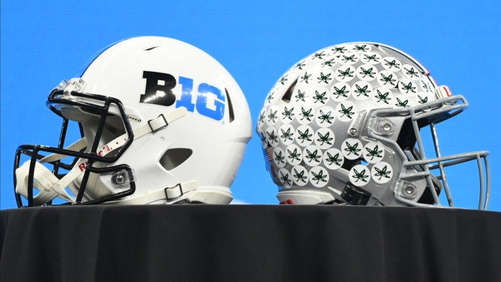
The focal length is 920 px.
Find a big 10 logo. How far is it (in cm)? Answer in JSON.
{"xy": [185, 100], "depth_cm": 131.2}
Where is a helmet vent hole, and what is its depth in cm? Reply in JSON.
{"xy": [229, 107], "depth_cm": 137.4}
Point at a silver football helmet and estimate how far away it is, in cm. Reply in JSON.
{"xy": [359, 130], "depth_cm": 132.2}
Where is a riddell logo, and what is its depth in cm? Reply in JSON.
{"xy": [99, 154], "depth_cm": 128.3}
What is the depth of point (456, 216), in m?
1.13
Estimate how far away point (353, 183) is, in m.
1.33
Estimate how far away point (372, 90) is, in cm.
134.0
